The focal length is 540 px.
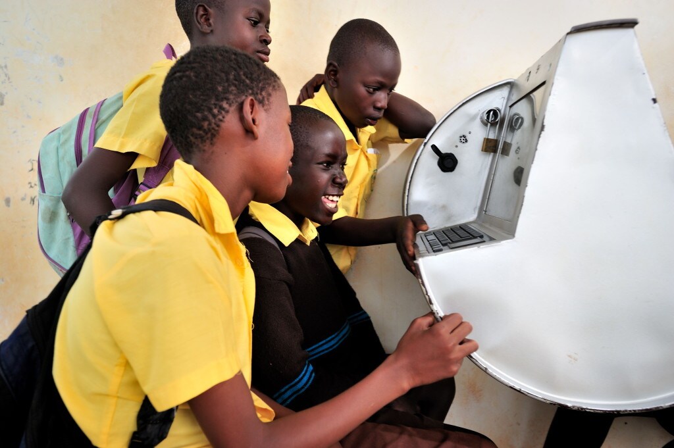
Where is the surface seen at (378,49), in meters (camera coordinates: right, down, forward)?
(0.11, -0.46, 1.41)

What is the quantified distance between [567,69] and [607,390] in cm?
53

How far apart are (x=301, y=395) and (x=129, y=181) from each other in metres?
0.58

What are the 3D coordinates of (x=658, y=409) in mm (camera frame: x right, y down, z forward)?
(523, 302, 874)

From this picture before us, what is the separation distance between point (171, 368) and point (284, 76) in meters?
1.34

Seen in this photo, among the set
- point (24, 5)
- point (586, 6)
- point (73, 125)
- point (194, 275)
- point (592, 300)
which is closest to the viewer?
point (194, 275)

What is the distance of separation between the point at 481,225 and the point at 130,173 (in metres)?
0.75

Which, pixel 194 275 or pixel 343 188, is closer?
pixel 194 275

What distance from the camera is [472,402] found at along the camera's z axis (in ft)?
5.12

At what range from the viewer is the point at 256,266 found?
0.91 m

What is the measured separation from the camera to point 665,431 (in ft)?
4.54

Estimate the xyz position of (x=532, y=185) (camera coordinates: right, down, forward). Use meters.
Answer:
(0.32, -0.06, 0.88)

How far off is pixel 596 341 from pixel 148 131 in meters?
0.87

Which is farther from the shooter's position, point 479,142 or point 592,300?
point 479,142

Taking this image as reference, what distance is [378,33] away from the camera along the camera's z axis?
4.68 ft

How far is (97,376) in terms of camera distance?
0.61m

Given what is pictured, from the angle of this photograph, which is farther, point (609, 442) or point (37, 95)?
point (37, 95)

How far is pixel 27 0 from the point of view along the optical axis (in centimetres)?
172

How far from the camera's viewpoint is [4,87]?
1.76m

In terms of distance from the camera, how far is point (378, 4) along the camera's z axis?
1613 millimetres

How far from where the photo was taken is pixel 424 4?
1577 mm

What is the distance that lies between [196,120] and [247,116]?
0.23 ft

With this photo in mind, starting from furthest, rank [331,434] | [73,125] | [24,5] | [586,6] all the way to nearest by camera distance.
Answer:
[24,5], [586,6], [73,125], [331,434]
